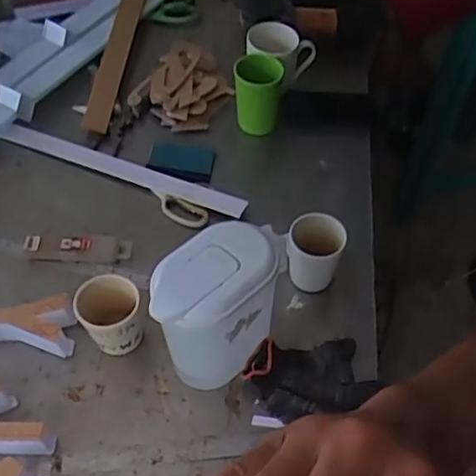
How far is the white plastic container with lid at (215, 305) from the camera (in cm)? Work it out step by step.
Endpoints: (216, 223), (216, 389)
Real size ≈ 19.2 cm
Size in the image = 389 - 223 = 166 px
Focal length ≈ 580 px
Distance from the camera = focal length * real size / size in the image = 580 * 19.2 / 166 = 67.1 cm
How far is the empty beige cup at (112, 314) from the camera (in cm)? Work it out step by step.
Endpoints: (110, 273), (110, 355)
Real size ≈ 10.1 cm
Size in the image = 355 - 273 = 82 px
Distance from the camera = focal length * real size / size in the image = 580 * 10.1 / 82 = 71.4 cm
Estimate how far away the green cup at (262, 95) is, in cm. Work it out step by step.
Endpoints: (258, 53), (258, 136)
Real size ≈ 13.2 cm
Size in the image = 136 - 53 = 83 px
Distance from the camera = focal length * real size / size in the image = 580 * 13.2 / 83 = 92.2 cm
